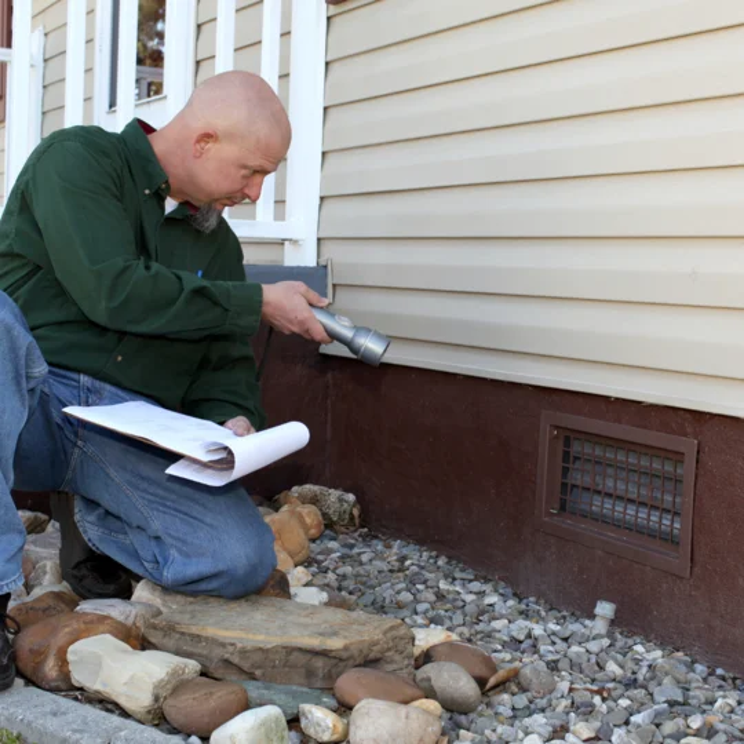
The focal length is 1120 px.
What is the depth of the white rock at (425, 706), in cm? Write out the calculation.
Edge pixels: (411, 702), (442, 716)
Actual size ≈ 7.5 cm
Size in the image = √((442 − 411)² + (716 − 702)²) = 34 px
Distance from the camera = focal length × actual size ÷ size in the image = 1120 × 7.5 ÷ 34 = 247.1 cm
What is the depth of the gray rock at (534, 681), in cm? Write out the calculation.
Edge pixels: (517, 679), (555, 679)
Actual size ≈ 9.4 cm
Size in the image = 555 − 517 = 38 px
Distance from the camera = focal length × actual size ÷ size in the image = 1120 × 9.4 ÷ 38 = 277.1 cm
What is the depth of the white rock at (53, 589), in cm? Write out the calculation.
Edge pixels: (28, 596), (78, 597)
Actual size ≈ 14.2 cm
Size in the image = √((78 − 28)² + (597 − 596)²) = 50 px
Distance from the camera = focal length × actual size ÷ size in the image = 1120 × 14.2 ÷ 50 = 318.1 cm
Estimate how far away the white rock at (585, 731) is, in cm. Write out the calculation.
Edge pixels: (570, 731), (597, 731)
Actual size ≈ 6.1 cm
Size in the image = 597 − 570 = 27 px
Distance from the camera = focal length × actual size ÷ size in the image = 1120 × 6.1 ÷ 27 = 253.0 cm
